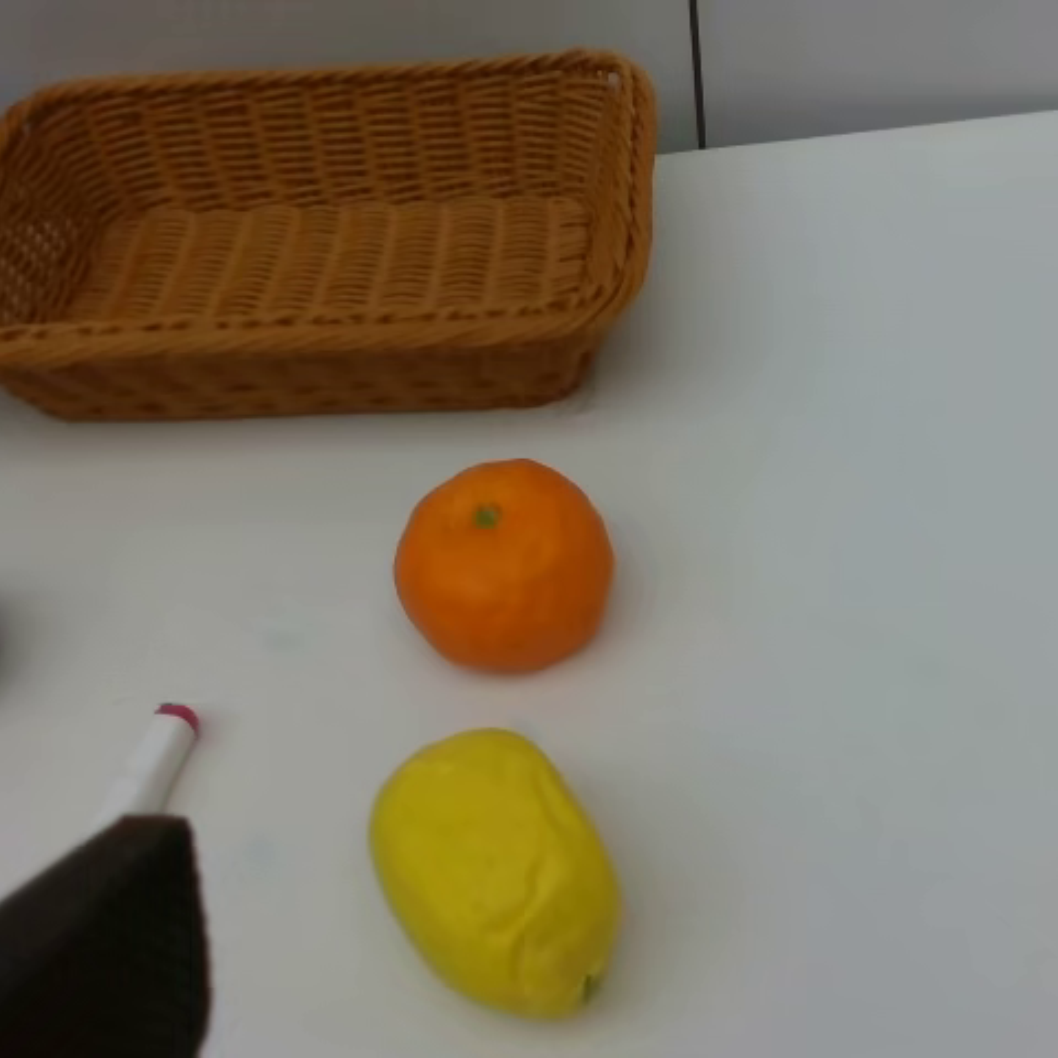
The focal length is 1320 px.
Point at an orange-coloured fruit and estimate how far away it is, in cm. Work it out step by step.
Location: (505, 549)
Opposite edges: (447, 480), (563, 655)
Size in the image = sqrt((563 - 447)^2 + (655 - 480)^2) = 210 px
Physical size ≈ 6.9 cm
Depth = focal length * physical size / size in the image = 1320 * 6.9 / 210 = 43.4 cm
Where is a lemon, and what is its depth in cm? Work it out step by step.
Location: (497, 876)
Opposite edges: (417, 755), (583, 1004)
Size in the image = sqrt((583 - 417)^2 + (1004 - 755)^2) = 299 px
Physical size ≈ 8.1 cm
Depth = focal length * physical size / size in the image = 1320 * 8.1 / 299 = 35.8 cm
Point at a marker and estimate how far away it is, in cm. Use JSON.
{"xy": [144, 783], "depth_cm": 42.4}
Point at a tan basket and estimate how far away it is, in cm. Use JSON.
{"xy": [369, 236], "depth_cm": 63.2}
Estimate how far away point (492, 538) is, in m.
0.42
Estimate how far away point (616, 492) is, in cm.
50.9
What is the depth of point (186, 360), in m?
0.49
